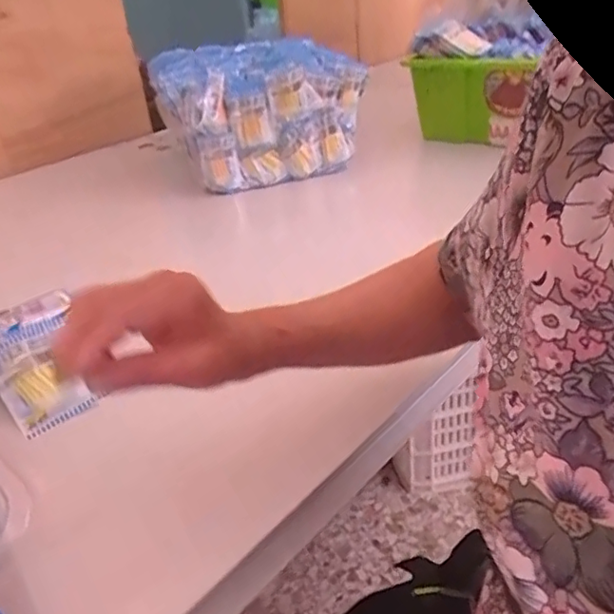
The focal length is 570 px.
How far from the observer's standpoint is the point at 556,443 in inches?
9.27

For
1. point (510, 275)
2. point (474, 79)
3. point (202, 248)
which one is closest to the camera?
point (510, 275)

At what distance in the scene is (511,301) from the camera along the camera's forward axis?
28.8 cm

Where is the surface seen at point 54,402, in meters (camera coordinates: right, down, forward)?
(-0.226, 0.086, 0.509)

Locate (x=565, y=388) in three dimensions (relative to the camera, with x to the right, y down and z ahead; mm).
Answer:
(107, 34, 236)

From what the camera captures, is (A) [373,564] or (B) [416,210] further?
(B) [416,210]

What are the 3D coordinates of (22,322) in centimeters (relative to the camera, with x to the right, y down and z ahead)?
(-31.0, 1.7, 62.0)

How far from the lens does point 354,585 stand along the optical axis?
40.72 inches

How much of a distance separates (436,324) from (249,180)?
66.4 cm

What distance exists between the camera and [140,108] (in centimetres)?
224.4

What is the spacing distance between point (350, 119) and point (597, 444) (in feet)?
2.828

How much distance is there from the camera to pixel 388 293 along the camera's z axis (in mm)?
438

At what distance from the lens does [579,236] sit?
0.781 ft

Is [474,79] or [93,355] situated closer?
[93,355]

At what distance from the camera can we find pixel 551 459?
23.7 centimetres

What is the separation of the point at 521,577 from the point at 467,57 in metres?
0.998

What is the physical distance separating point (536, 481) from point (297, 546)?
235mm

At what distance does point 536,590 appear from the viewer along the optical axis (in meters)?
0.237

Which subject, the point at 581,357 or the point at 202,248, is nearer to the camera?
the point at 581,357

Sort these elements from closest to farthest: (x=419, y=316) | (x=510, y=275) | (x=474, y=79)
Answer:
(x=510, y=275) → (x=419, y=316) → (x=474, y=79)

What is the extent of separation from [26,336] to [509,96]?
86.5cm

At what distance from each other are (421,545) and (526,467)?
95.0 centimetres

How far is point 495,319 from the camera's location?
30.1 centimetres
